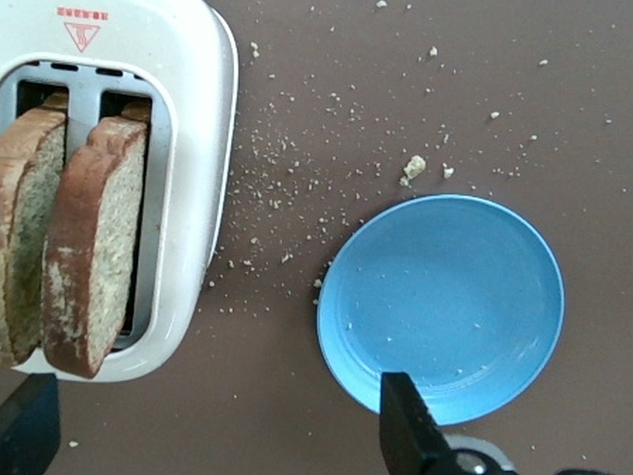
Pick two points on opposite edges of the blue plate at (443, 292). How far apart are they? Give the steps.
Real span ≈ 19.3 cm
Opposite edges: (324, 283), (559, 333)
Apparent span = √((559 − 324)² + (333 − 283)²) = 240 px
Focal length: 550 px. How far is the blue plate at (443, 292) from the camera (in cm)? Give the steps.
Distance from the camera = focal length × real span / apparent span = 550 × 19.3 / 240 = 44.2 cm
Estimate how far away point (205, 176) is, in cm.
28.2
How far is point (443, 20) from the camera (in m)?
0.414
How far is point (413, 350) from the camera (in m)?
0.461
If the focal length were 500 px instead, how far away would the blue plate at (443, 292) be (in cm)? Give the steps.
Distance from the camera = focal length × real span / apparent span = 500 × 19.3 / 240 = 40.2 cm
